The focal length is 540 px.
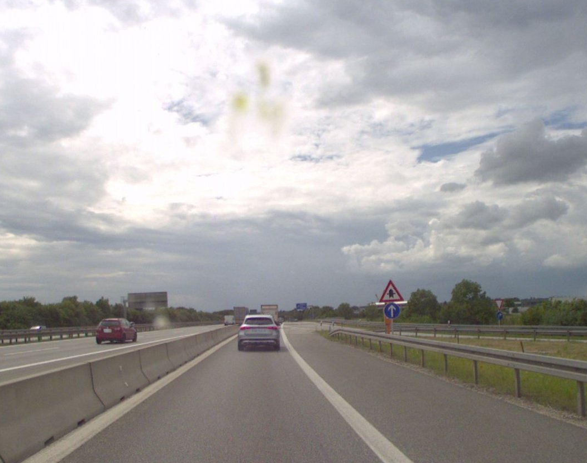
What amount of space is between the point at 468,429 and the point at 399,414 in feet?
4.19

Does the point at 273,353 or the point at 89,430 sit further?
the point at 273,353

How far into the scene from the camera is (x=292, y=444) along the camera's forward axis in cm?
614

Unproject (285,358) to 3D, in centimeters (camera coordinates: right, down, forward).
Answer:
(-36, 452, 1910)

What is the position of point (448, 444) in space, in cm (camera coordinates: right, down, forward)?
(176, 242, 610)

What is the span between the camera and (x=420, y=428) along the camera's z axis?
23.0 feet

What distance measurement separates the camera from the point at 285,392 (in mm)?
10376

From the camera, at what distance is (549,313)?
45.7m

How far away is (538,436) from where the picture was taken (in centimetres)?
655

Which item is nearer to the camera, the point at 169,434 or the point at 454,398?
the point at 169,434

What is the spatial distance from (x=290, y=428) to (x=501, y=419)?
3.08 m

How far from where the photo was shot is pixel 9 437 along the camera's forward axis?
17.7 ft

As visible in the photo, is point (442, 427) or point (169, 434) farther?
point (442, 427)

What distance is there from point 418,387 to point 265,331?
12312 mm

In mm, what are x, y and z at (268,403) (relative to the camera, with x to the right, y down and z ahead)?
(-453, 2929, 9020)

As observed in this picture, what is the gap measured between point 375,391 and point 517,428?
369cm

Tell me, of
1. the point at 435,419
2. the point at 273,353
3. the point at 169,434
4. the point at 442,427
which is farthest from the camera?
the point at 273,353

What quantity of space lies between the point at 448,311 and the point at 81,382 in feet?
167

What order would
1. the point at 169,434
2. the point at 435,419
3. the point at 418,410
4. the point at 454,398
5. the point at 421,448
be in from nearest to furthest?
the point at 421,448 → the point at 169,434 → the point at 435,419 → the point at 418,410 → the point at 454,398

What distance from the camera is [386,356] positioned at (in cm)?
1985

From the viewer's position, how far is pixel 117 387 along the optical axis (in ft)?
31.7

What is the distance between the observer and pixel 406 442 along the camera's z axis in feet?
20.5

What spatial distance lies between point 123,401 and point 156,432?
2964mm
